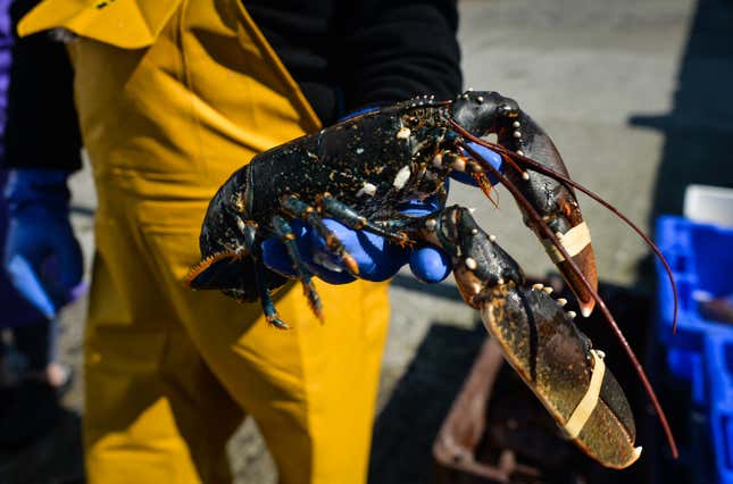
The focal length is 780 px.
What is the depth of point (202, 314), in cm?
50.0
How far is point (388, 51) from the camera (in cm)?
48.1
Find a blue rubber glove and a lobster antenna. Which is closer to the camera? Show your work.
Blue rubber glove: at (360, 250), depth ≈ 40.9 cm
Lobster antenna: at (591, 290), depth ≈ 35.7 cm
Compare the depths: 35.7 < 40.9
Closer: lobster antenna
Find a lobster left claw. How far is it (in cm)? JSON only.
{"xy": [534, 184], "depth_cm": 42.2}
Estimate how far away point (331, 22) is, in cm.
49.1
